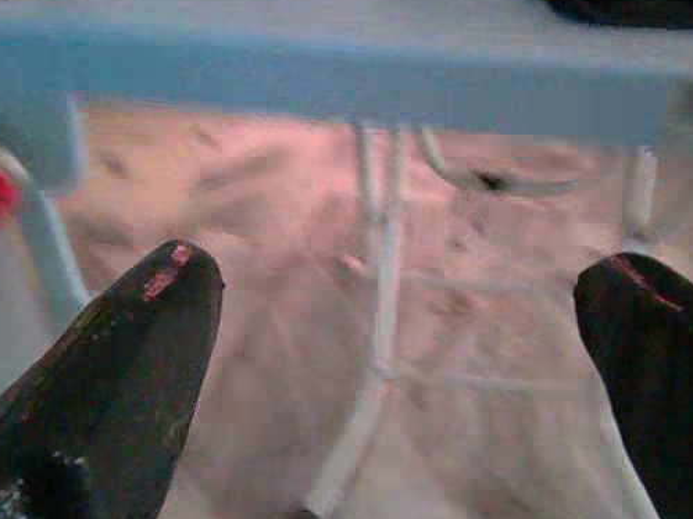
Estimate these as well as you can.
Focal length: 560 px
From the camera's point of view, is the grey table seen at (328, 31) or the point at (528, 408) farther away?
the point at (528, 408)
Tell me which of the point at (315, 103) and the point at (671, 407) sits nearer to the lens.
the point at (671, 407)
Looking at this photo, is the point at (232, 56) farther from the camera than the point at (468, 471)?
nope
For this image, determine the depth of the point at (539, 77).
9.1 inches
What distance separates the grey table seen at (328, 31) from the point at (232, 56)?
1.8 inches
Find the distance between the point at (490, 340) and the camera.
42.8 inches
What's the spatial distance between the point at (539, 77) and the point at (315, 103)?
3.9 inches
